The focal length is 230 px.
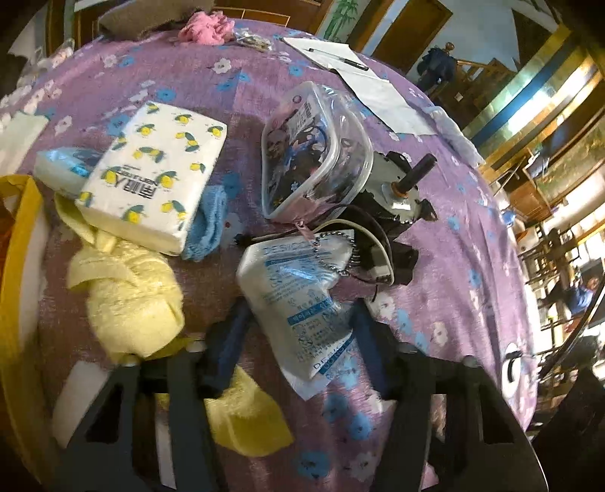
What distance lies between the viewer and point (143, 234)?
0.078m

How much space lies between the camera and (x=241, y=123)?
0.544 ft

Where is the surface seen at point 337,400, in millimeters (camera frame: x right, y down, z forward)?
(23, 90, 115)

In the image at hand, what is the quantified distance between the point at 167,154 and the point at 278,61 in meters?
0.278

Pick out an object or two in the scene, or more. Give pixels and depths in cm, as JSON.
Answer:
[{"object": "white desiccant packet", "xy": [299, 291], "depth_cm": 10.7}]

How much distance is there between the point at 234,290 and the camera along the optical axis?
12.3 cm

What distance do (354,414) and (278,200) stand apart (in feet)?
0.448

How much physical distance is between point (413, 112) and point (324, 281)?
0.441 m

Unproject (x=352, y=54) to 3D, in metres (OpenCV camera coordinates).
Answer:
(0.125, -0.455, 0.399)

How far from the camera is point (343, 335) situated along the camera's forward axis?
109 mm

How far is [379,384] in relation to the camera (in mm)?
69

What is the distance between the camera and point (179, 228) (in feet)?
0.271

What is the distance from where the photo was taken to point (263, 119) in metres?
0.182

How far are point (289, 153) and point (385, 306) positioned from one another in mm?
117

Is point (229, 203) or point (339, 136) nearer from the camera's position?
point (339, 136)

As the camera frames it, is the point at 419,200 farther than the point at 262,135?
No

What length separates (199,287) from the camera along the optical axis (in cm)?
11.7

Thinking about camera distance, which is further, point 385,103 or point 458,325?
point 385,103
